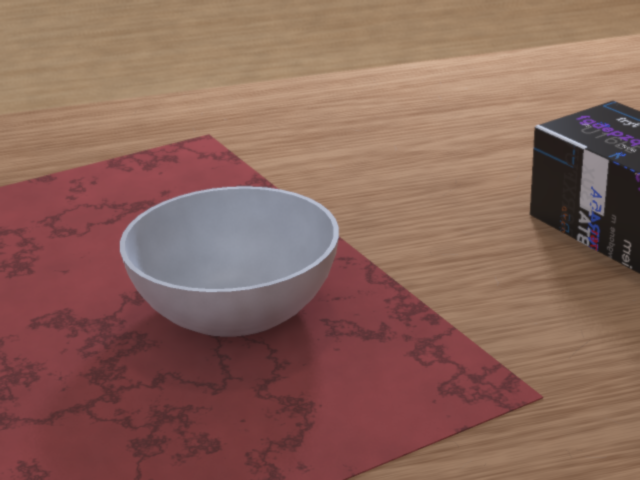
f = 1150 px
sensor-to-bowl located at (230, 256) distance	74.2 centimeters
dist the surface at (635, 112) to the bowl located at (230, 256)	29.3 centimeters
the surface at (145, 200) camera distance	84.7 centimeters
